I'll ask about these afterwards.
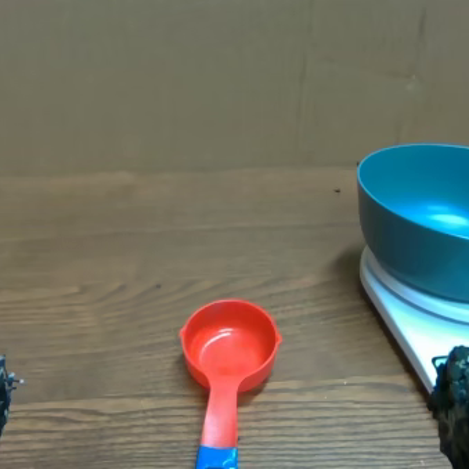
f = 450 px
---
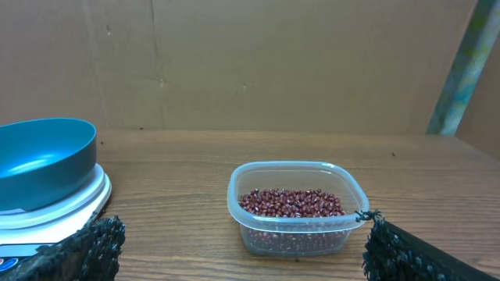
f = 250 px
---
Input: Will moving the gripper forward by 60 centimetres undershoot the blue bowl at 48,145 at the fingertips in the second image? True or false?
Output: false
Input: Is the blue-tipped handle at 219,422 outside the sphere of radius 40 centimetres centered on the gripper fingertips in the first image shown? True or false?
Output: false
